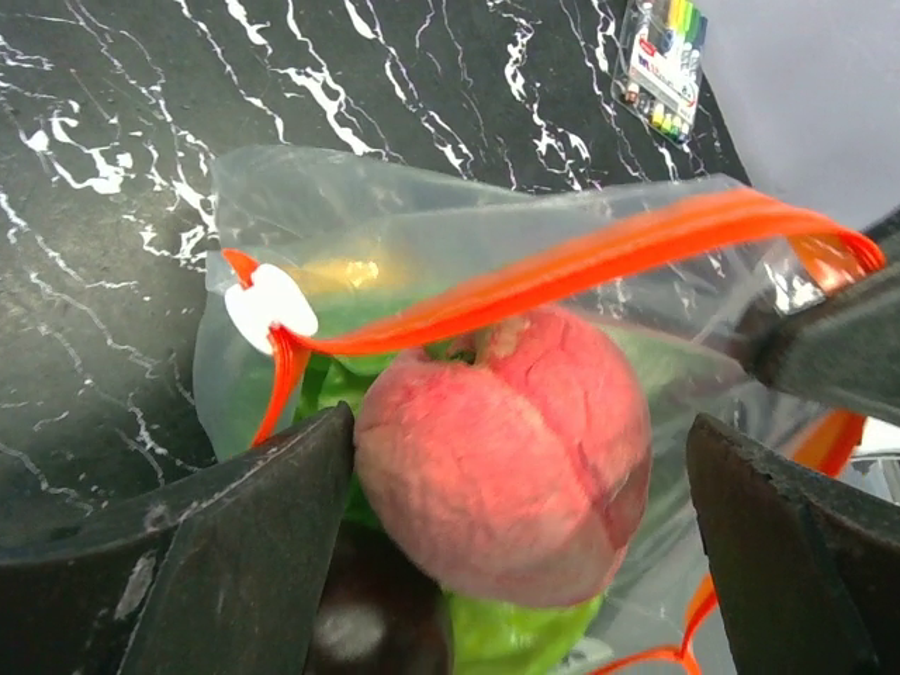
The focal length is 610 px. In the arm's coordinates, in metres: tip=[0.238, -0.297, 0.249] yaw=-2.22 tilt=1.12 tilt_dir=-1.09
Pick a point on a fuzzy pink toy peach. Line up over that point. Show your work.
Fuzzy pink toy peach: at (504, 439)
Going straight down, the gripper lands at: (516, 419)
Offset right in the image ≈ -0.016 m
Offset up in the image ≈ -0.003 m
Image right, in the arm's axes = (cos(yaw), sin(yaw)) = (cos(-2.22), sin(-2.22)) = (-0.605, -0.797)
Image up, in the arm's axes = (-sin(yaw), cos(yaw)) = (0.797, -0.605)
Move = offset right × image right + offset up × image up = -0.016 × (-0.605, -0.797) + (-0.003) × (0.797, -0.605) = (0.007, 0.015) m
Target = tip + move = (0.238, -0.297) + (0.007, 0.015) = (0.245, -0.282) m
Distance to move = √(0.007² + 0.015²) = 0.017 m
Already lined up (within 0.02 m)? 0.017 < 0.02, so yes
